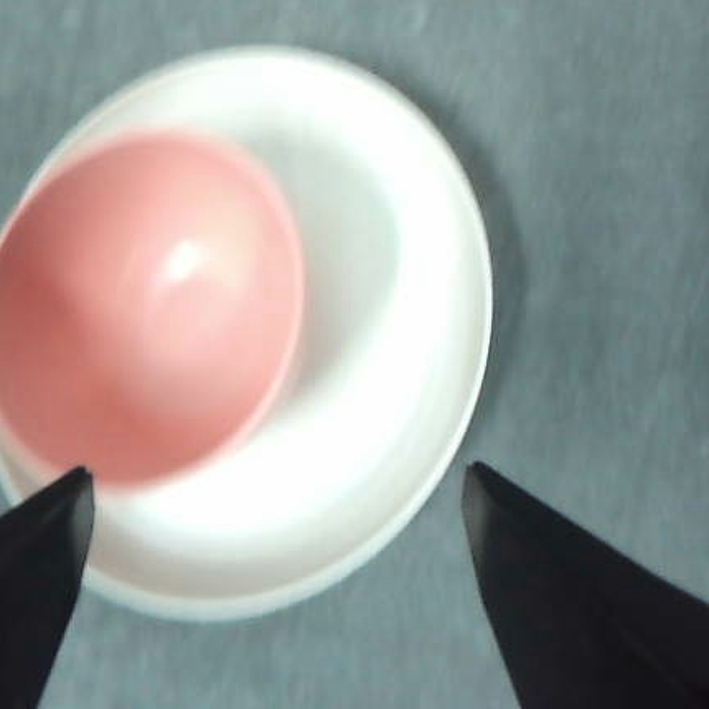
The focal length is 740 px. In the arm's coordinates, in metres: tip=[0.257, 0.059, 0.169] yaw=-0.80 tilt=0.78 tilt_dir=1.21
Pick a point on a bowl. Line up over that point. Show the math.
Bowl: pixel (142, 309)
Going straight down, the gripper lands at: (442, 526)
Gap right in the image ~ -0.114 m
Gap up in the image ~ 0.086 m
Image right, in the arm's axes = (cos(yaw), sin(yaw)) = (cos(-0.80), sin(-0.80)) = (0.697, -0.717)
Image up, in the arm's axes = (-sin(yaw), cos(yaw)) = (0.717, 0.697)
Move = gap right * image right + gap up * image up = -0.114 * (0.697, -0.717) + 0.086 * (0.717, 0.697) = (-0.018, 0.142) m
Target = tip + move = (0.257, 0.059) + (-0.018, 0.142) = (0.239, 0.201) m
Length of the move = sqrt((-0.018)**2 + 0.142**2) = 0.143 m
Lined up before moving (within 0.02 m)? 0.143 >= 0.02, so no
